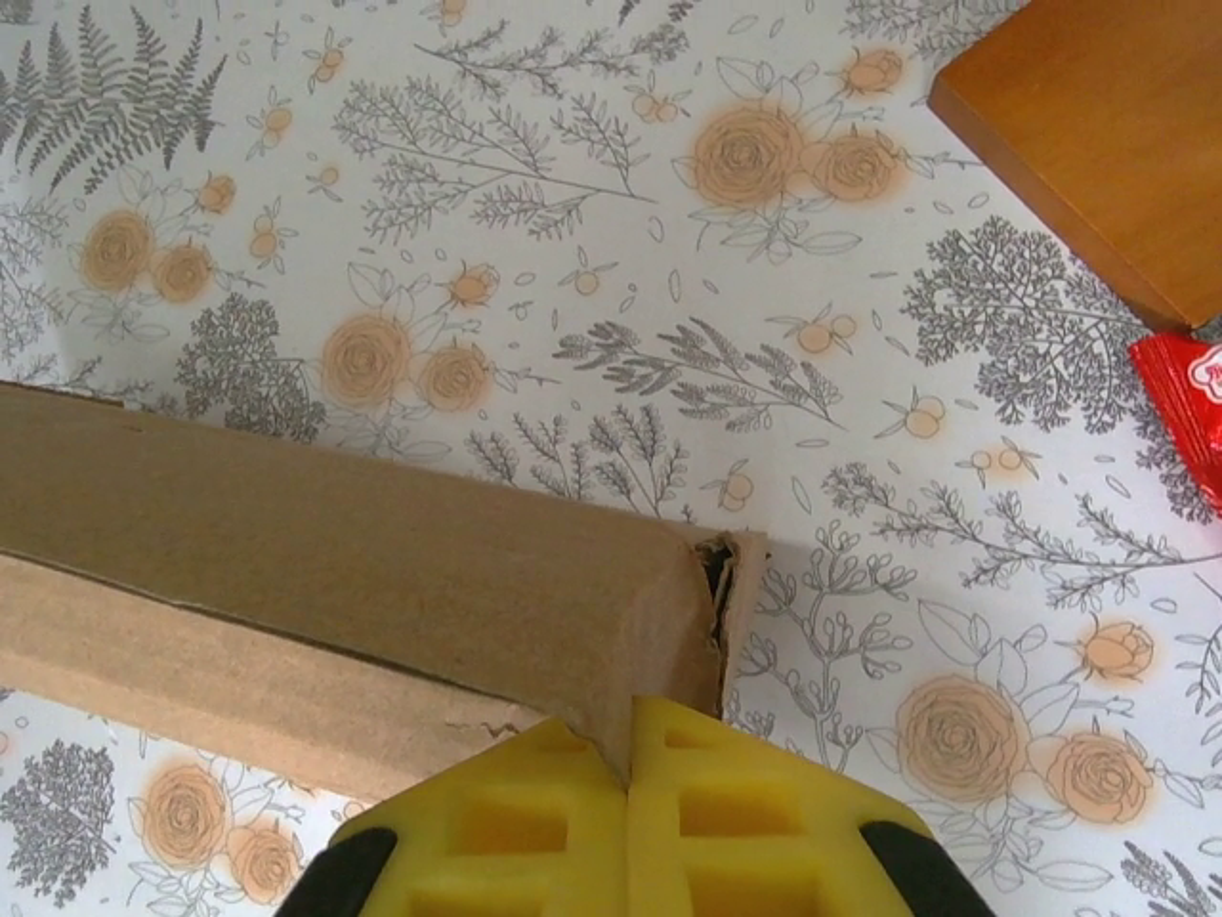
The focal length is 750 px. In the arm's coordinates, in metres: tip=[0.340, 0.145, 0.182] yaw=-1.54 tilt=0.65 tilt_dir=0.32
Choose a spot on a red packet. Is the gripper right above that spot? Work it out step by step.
Red packet: at (1177, 367)
Going straight down, the gripper lands at: (726, 647)
Gap right in the picture: about 0.144 m
Gap up in the picture: about 0.085 m
Picture right, in the arm's axes = (cos(yaw), sin(yaw)) = (cos(-1.54), sin(-1.54)) = (0.031, -1.000)
Picture up, in the arm's axes = (-sin(yaw), cos(yaw)) = (1.000, 0.031)
Move = gap right * picture right + gap up * picture up = 0.144 * (0.031, -1.000) + 0.085 * (1.000, 0.031) = (0.089, -0.141) m
Target = tip + move = (0.340, 0.145) + (0.089, -0.141) = (0.429, 0.004) m
Distance to move = sqrt(0.089^2 + (-0.141)^2) = 0.167 m
Lined up (within 0.02 m)? 0.167 >= 0.02, so no
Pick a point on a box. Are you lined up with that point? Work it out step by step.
Box: at (1089, 104)
Going straight down, the gripper lands at: (726, 647)
Gap right in the picture: about 0.128 m
Gap up in the picture: about 0.175 m
Picture right, in the arm's axes = (cos(yaw), sin(yaw)) = (cos(-1.54), sin(-1.54)) = (0.031, -1.000)
Picture up, in the arm's axes = (-sin(yaw), cos(yaw)) = (1.000, 0.031)
Move = gap right * picture right + gap up * picture up = 0.128 * (0.031, -1.000) + 0.175 * (1.000, 0.031) = (0.179, -0.123) m
Target = tip + move = (0.340, 0.145) + (0.179, -0.123) = (0.519, 0.022) m
Distance to move = sqrt(0.179^2 + (-0.123)^2) = 0.217 m
Lined up (within 0.02 m)? 0.217 >= 0.02, so no
